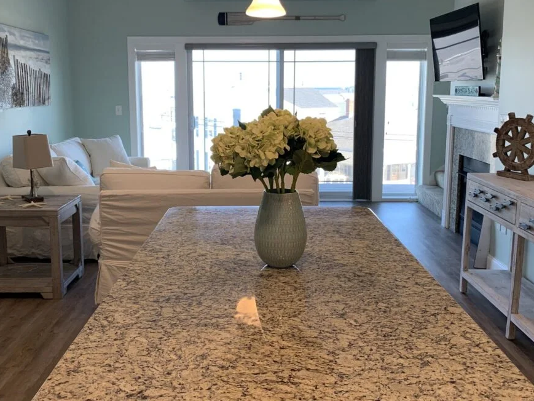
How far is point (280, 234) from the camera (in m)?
1.555
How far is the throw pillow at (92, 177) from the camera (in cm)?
570.7
